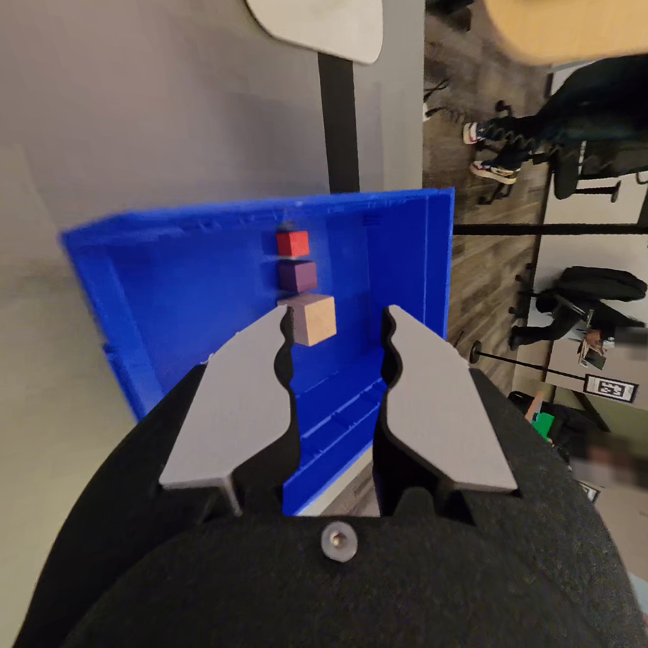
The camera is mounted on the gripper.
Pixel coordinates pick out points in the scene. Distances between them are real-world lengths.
(1) Kindly provide the distance between pixel <81, 369> and pixel <293, 351>.
Solution: ~6.8 inches
(2) Kindly provide the distance between pixel <145, 174> and pixel <371, 4>.
Solution: ~11.1 inches
(3) Kindly provide the distance between pixel <353, 103> and pixel <285, 466>.
Solution: ~14.1 inches
